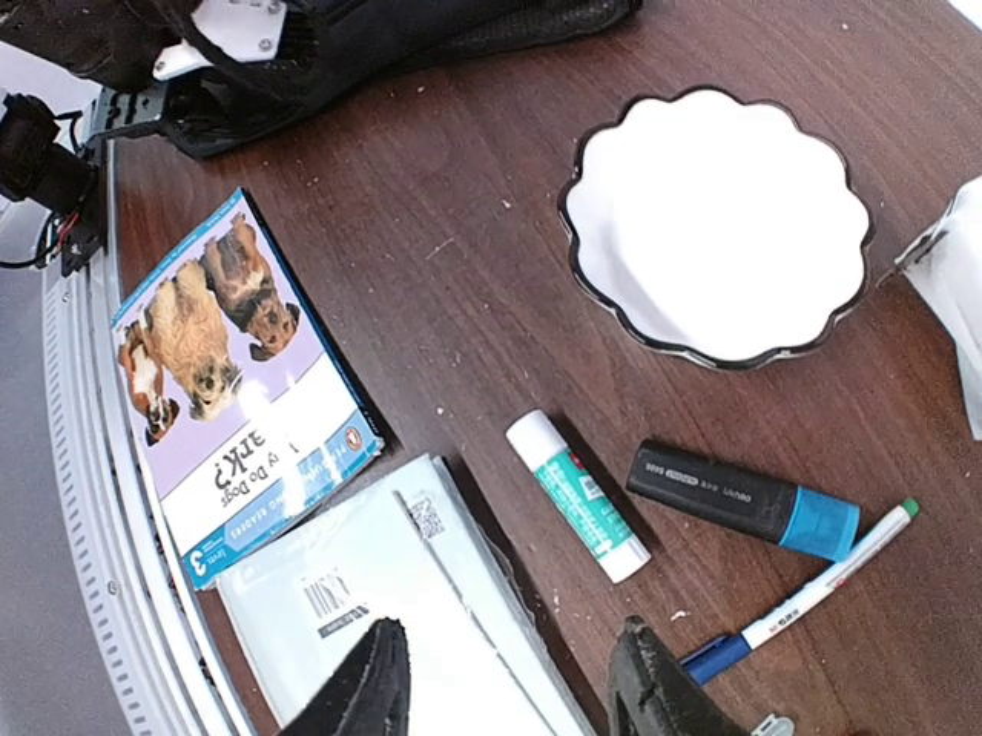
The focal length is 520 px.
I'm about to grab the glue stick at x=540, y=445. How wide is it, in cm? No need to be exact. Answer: About 2 cm, judging by the image.
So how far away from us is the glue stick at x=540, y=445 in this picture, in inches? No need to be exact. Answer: I'd estimate 9 in.
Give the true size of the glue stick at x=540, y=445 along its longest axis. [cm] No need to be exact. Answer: 8 cm or so.
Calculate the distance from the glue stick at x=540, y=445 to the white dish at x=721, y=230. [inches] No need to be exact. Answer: It's about 5 in.
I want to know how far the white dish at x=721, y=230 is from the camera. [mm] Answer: 207 mm from the camera.
